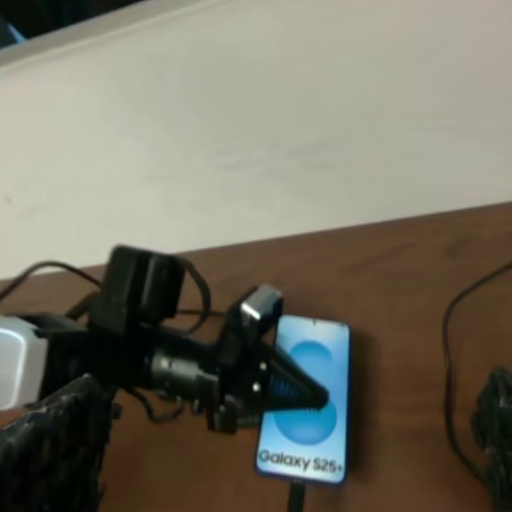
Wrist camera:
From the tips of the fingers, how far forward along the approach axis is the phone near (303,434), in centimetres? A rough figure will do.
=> 23 cm
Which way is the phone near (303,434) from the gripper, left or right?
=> right
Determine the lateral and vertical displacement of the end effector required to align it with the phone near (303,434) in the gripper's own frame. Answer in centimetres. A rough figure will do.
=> right 2 cm, down 24 cm
